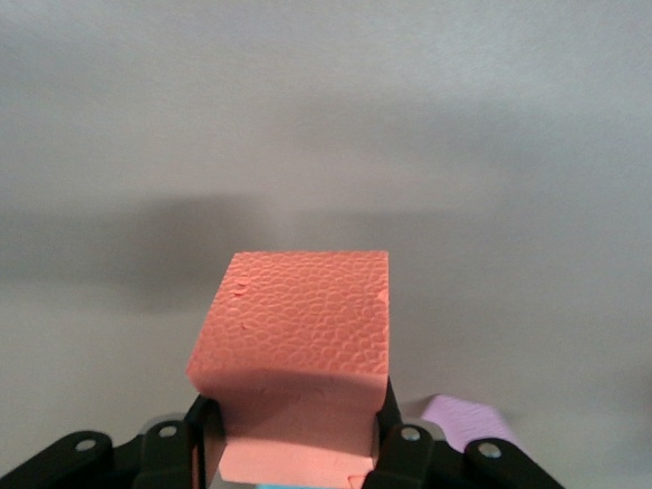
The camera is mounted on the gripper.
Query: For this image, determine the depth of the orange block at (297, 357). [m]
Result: 0.128 m
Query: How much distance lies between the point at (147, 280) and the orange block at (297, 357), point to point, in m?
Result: 0.182 m
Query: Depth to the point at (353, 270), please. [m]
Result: 0.164 m
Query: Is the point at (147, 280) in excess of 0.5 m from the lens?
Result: No
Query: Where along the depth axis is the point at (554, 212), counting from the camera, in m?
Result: 0.310 m
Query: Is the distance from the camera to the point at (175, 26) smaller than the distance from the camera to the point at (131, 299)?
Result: Yes
